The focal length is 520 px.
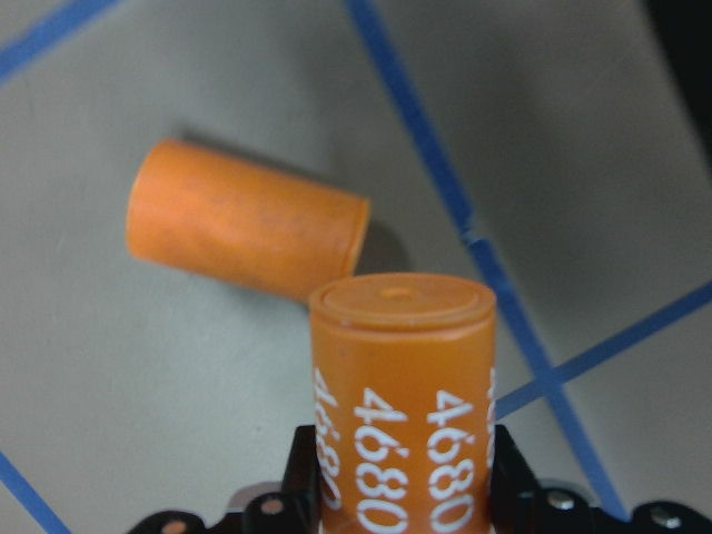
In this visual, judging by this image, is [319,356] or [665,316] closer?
[319,356]

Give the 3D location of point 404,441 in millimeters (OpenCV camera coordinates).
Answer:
(10, 40, 119)

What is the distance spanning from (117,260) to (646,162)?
24.0 cm

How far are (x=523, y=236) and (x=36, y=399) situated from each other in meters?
0.25

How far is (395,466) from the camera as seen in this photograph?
0.12 meters

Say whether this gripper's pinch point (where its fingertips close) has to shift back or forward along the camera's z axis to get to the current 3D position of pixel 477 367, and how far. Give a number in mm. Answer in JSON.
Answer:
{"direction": "back", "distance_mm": 36}

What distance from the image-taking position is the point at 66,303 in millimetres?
244

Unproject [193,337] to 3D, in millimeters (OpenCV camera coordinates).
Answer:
(-81, 33, 252)

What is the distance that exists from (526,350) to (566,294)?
0.03 meters

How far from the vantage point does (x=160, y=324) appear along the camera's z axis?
9.80 inches

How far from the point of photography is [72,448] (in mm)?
262

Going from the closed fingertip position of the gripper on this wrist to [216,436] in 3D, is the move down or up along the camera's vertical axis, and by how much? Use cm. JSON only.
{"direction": "down", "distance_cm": 2.9}

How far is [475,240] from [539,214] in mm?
30

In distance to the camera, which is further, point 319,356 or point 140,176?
point 140,176

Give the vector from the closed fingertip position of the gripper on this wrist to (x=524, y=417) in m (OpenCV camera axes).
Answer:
(0.073, 0.019, 0.105)

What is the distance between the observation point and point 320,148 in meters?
0.23

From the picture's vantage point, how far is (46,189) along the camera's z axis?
0.759ft

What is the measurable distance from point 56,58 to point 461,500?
0.23 m

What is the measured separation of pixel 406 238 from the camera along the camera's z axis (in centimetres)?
24.2

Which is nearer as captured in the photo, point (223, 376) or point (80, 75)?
point (80, 75)

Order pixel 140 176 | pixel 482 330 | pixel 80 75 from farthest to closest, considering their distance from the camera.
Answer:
pixel 80 75, pixel 140 176, pixel 482 330

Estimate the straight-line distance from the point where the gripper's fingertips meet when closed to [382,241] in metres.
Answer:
0.11

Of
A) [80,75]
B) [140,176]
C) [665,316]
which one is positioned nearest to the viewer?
[140,176]

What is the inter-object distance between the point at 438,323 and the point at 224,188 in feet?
0.39

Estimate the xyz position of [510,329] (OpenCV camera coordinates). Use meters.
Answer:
(0.074, 0.030, 0.252)

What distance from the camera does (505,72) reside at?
8.36 inches

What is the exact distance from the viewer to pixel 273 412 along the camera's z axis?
0.865 ft
